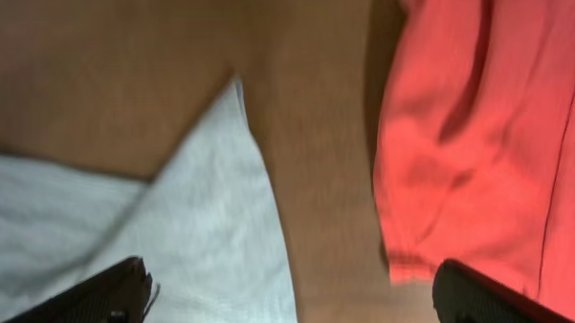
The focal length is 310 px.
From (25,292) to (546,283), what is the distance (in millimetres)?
453

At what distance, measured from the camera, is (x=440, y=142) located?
0.169 meters

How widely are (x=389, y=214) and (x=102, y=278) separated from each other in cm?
17.3

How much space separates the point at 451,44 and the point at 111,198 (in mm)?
273

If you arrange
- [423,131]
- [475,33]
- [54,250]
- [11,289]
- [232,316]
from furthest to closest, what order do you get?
1. [11,289]
2. [54,250]
3. [232,316]
4. [423,131]
5. [475,33]

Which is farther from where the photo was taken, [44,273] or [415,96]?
[44,273]

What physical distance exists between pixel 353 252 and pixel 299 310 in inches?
2.77

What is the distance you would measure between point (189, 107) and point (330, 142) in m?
0.106

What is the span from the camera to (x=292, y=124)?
215 millimetres

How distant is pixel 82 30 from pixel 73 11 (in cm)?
1.4

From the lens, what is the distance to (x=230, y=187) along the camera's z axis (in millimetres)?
238

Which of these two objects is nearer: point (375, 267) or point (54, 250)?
point (375, 267)

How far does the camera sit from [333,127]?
210 millimetres

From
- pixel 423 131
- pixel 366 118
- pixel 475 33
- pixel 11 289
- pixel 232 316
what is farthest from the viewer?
pixel 11 289

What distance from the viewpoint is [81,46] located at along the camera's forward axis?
0.234 meters

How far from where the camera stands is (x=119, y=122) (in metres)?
0.244

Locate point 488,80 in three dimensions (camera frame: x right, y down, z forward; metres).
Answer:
(0.099, -0.040, 0.150)

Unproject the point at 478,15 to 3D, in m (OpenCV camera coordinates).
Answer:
(0.094, -0.072, 0.150)

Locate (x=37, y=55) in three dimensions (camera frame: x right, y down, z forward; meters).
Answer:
(-0.197, -0.083, 0.244)

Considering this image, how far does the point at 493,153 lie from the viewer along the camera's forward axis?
166 mm

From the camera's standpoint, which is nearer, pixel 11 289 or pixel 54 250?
pixel 54 250

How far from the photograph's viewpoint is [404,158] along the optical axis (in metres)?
0.185

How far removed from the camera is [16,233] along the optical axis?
298 millimetres
